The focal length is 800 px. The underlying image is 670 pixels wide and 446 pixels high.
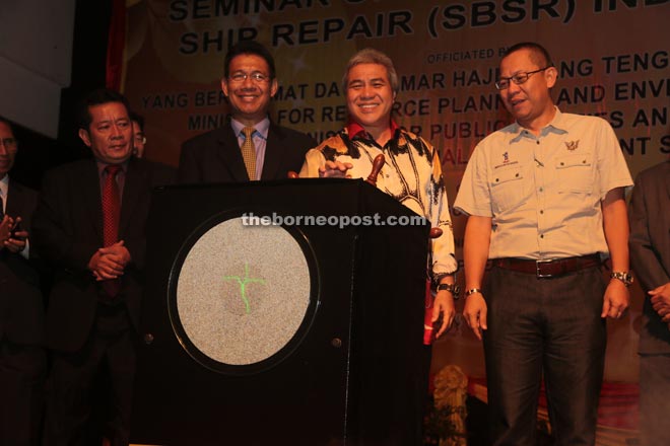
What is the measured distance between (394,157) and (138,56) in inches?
158

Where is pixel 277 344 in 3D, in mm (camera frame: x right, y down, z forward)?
(-88, 186, 1217)

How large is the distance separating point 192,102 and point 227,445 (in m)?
4.94

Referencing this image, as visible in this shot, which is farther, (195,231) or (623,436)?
(623,436)

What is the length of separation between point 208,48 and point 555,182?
366 cm

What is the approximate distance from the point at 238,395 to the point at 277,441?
3.6 inches

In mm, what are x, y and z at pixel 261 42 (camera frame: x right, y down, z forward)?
(-533, -1312, 5758)

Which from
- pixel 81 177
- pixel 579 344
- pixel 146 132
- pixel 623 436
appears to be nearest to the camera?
pixel 579 344

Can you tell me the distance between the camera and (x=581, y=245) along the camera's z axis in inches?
111

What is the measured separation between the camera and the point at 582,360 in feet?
8.93

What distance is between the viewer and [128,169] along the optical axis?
3.36m

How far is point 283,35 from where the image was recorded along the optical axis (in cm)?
573

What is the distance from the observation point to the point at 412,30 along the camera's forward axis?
17.7 ft

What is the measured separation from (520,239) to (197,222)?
6.01 feet

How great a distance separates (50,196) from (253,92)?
106cm

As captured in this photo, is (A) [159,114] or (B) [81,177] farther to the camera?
(A) [159,114]

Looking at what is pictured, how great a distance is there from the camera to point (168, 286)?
131cm

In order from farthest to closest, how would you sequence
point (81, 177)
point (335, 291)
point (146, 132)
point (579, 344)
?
point (146, 132) > point (81, 177) > point (579, 344) > point (335, 291)

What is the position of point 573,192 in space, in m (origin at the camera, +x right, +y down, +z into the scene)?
(0.87, -0.11, 2.90)

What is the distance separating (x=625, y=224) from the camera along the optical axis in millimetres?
2840

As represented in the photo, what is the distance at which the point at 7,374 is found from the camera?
11.4 feet

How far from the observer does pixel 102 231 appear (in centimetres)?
322
